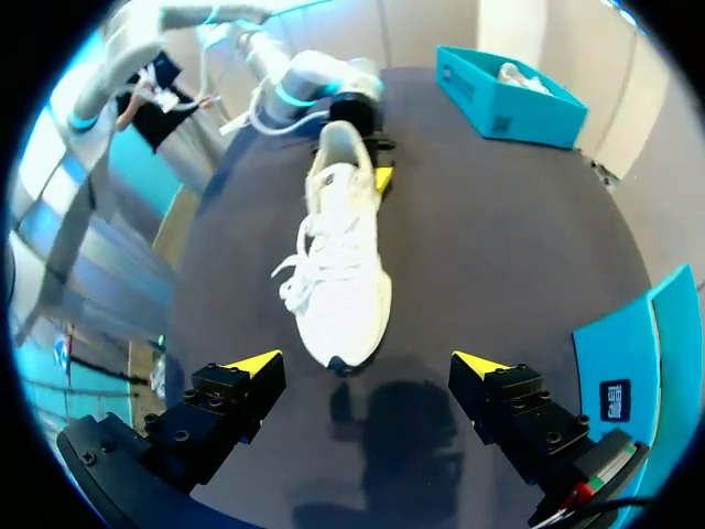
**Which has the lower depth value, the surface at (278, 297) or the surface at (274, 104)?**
surface at (278, 297)

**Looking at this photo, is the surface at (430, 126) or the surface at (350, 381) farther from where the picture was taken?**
surface at (430, 126)

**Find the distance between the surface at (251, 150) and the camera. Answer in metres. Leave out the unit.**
0.473

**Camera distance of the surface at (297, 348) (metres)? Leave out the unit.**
0.263

